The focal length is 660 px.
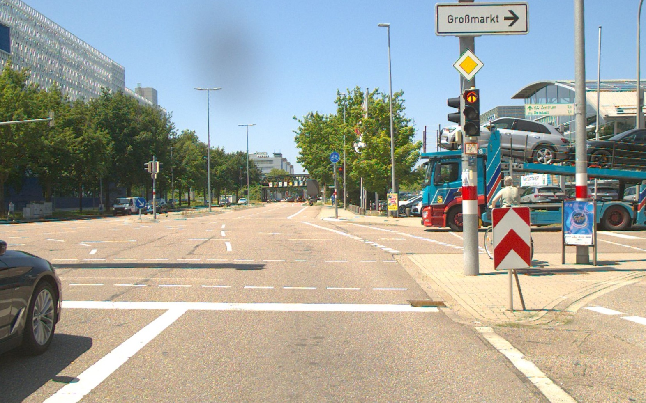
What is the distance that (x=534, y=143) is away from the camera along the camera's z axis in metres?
24.0

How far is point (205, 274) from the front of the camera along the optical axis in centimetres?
1220

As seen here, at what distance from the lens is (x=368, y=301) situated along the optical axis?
931 centimetres

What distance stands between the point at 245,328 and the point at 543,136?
1903 centimetres

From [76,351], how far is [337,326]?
2812mm

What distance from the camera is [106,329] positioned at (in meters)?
7.48

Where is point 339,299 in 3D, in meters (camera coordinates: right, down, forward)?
(0.23, 1.33, 9.40)

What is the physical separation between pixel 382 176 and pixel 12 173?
39539 millimetres

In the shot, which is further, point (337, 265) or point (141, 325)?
point (337, 265)

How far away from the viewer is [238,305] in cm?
901

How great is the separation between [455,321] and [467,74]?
17.9ft

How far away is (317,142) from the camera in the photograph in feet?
235

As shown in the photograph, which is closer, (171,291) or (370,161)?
(171,291)

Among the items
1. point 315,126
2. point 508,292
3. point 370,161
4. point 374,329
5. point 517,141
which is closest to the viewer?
point 374,329

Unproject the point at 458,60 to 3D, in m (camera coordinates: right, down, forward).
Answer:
(2.47, -2.43, 11.93)

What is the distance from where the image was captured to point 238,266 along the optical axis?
1360cm

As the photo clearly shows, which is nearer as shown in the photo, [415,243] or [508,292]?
[508,292]

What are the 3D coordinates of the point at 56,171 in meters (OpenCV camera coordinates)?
(-27.28, -2.92, 69.04)

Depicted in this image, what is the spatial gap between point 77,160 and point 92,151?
1.81 metres

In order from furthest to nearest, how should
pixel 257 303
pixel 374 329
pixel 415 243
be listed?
pixel 415 243
pixel 257 303
pixel 374 329

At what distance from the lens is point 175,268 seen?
1329 centimetres

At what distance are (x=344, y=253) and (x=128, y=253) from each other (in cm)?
541

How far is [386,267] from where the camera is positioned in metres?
13.5
